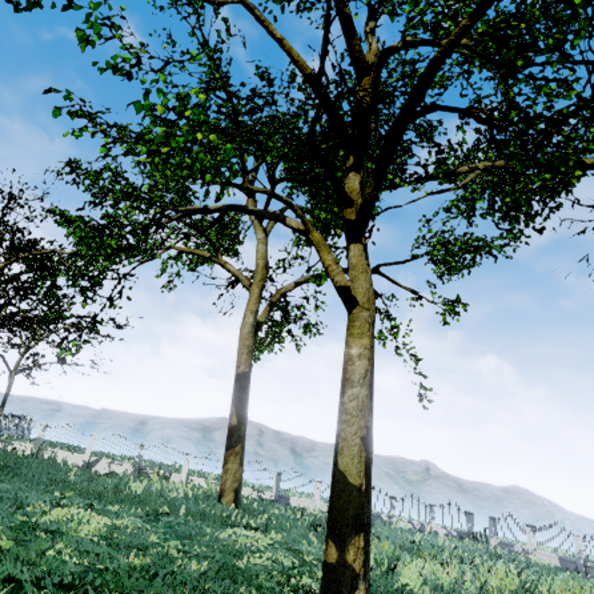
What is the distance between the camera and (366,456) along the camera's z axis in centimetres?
847

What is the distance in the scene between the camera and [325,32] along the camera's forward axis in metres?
11.2

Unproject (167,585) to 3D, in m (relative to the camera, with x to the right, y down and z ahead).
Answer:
(-2.49, 5.33, 8.23)

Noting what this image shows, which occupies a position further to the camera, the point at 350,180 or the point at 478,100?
the point at 478,100

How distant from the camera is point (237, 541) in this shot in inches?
557

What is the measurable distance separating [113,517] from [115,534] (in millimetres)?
2314

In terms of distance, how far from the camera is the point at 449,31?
11641 mm

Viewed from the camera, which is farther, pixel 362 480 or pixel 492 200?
pixel 492 200

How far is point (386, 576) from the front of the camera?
14508 mm

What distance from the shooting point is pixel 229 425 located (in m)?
22.7

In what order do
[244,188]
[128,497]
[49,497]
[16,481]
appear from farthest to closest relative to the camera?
[128,497], [16,481], [49,497], [244,188]

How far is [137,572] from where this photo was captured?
26.4 feet

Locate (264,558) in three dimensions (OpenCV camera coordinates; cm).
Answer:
(-101, 710, 1238)

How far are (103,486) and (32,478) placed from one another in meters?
3.78

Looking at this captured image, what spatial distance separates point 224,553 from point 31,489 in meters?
8.22

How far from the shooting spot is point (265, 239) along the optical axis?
87.9 ft

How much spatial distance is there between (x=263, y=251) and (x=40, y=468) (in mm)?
16262

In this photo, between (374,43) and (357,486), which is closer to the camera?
(357,486)

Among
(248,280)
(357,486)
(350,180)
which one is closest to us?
(357,486)

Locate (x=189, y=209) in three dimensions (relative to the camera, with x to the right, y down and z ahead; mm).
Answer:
(-3801, -3094, 14323)

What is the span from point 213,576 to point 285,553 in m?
5.43

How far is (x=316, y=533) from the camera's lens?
779 inches

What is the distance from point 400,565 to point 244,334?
495 inches
